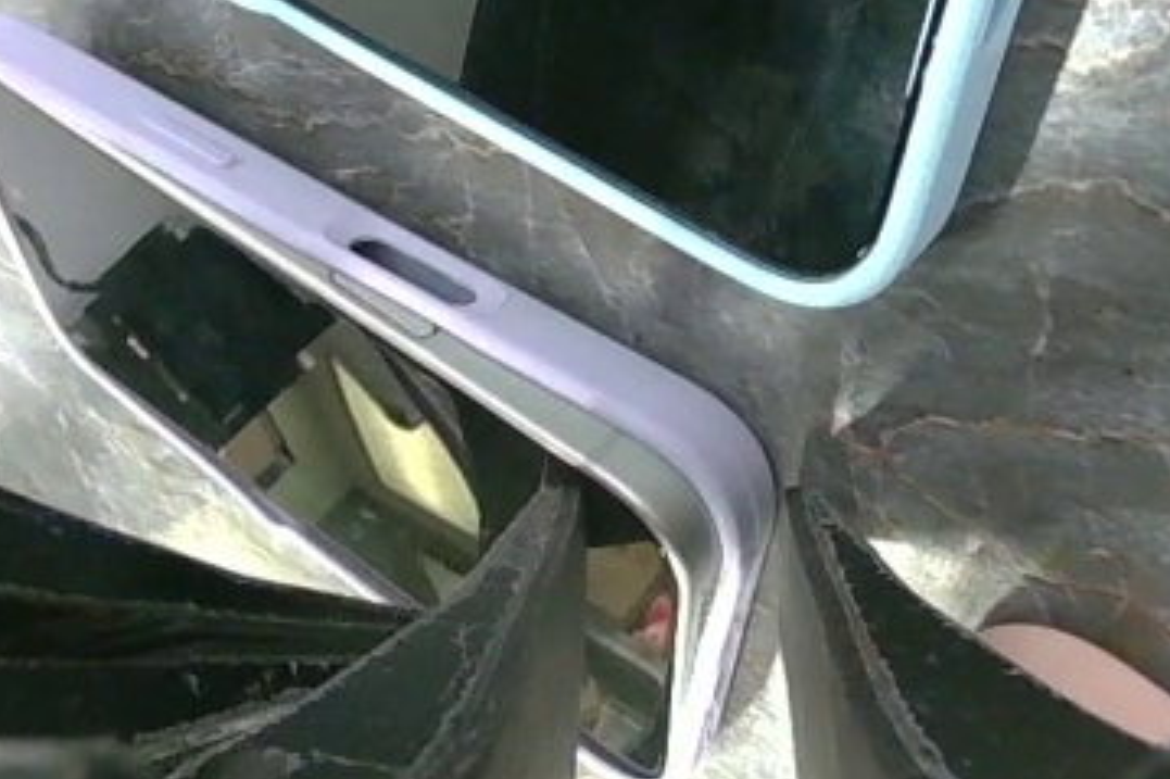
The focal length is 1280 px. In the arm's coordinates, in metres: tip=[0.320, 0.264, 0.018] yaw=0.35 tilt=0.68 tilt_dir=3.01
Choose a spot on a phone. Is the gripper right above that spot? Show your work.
Phone: at (343, 369)
Spot straight below the gripper: (687, 516)
Gap right in the image: about -0.060 m
Gap up in the image: about -0.002 m
Image right, in the arm's axes = (cos(yaw), sin(yaw)) = (cos(0.35), sin(0.35)) = (0.939, 0.343)
Image up, in the arm's axes = (-sin(yaw), cos(yaw)) = (-0.343, 0.939)
Move = gap right * image right + gap up * image up = -0.060 * (0.939, 0.343) + (-0.002) * (-0.343, 0.939) = (-0.056, -0.022) m
New position = tip + move = (0.320, 0.264) + (-0.056, -0.022) = (0.264, 0.242) m
Distance to move = sqrt((-0.056)^2 + (-0.022)^2) = 0.060 m
Lined up (within 0.02 m)? 0.060 >= 0.02, so no
